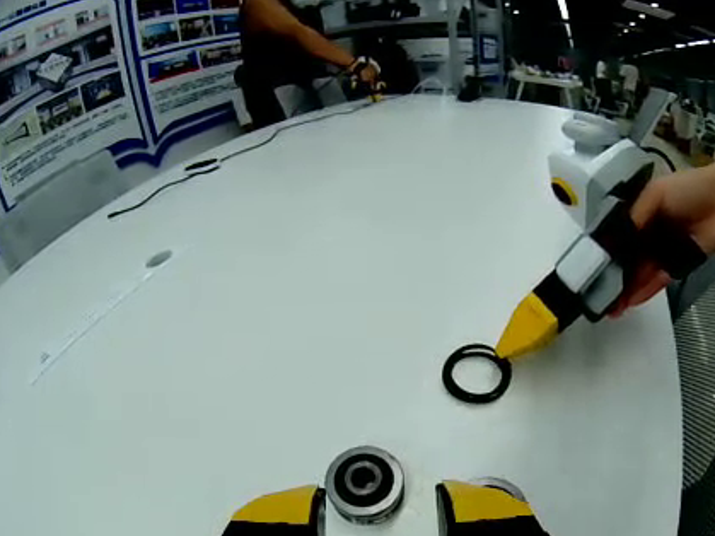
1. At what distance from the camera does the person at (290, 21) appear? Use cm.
~119.2 cm
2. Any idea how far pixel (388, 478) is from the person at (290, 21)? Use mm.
~1540 mm
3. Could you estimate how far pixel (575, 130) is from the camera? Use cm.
~21.6 cm
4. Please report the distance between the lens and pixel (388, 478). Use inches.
~6.4 in
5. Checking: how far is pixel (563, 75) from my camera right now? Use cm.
~405.5 cm
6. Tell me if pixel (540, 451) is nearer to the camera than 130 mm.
No
